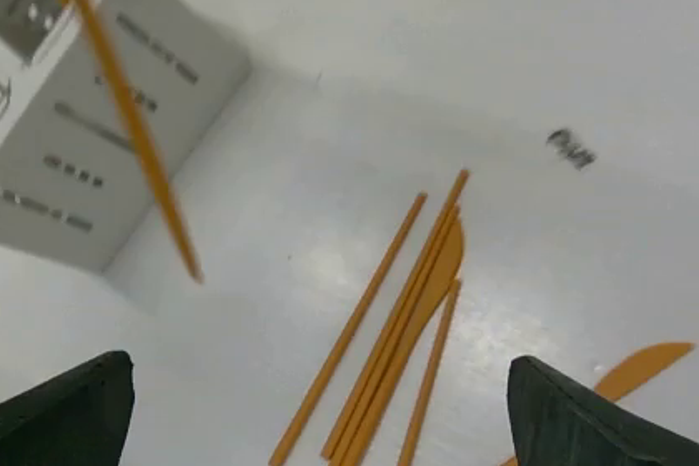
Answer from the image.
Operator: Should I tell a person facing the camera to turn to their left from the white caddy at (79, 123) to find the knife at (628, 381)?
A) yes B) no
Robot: A
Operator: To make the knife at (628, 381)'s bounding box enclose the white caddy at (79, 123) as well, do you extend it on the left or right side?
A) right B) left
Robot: B
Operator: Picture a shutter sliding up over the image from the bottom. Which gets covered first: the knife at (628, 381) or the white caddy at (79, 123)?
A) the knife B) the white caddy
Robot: A
